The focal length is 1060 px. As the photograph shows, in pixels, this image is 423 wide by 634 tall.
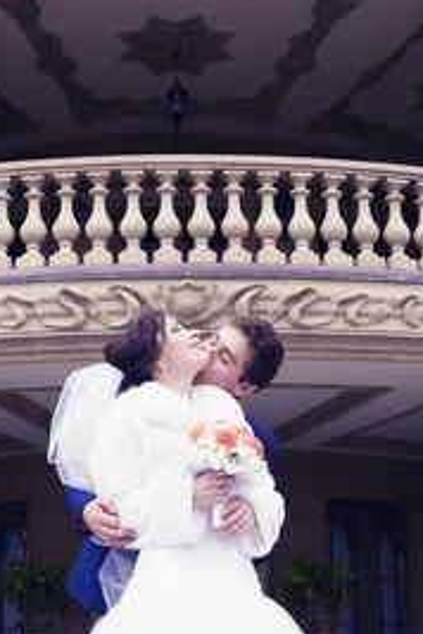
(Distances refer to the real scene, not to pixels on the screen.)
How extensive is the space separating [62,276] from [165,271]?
0.88 meters

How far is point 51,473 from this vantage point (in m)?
13.3

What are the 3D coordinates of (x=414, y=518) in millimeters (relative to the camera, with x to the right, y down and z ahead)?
(2750, 2737, 14212)

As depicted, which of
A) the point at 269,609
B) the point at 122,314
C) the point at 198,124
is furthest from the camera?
the point at 198,124

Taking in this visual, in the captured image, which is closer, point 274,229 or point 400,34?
point 274,229

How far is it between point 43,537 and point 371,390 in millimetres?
4965

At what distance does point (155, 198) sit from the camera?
11.3m

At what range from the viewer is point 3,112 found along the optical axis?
13930 mm

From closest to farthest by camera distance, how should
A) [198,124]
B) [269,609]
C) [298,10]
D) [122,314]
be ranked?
[269,609] < [122,314] < [298,10] < [198,124]

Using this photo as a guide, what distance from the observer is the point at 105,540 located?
279 cm

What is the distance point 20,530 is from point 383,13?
7.67 metres

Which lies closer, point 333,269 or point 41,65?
point 333,269

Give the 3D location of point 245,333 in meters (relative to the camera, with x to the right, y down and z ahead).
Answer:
(0.10, 0.05, 2.98)

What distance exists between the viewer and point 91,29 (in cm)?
1220

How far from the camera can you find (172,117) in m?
13.9

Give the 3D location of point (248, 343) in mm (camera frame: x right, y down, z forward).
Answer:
(104, 75, 2988)

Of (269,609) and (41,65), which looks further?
(41,65)

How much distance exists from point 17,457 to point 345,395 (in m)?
4.68

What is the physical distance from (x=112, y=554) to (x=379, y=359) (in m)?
6.61

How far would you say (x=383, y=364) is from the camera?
9.47 m

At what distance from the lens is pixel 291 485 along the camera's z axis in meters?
13.5

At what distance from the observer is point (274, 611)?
274 cm

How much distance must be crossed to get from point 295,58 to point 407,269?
14.3 feet
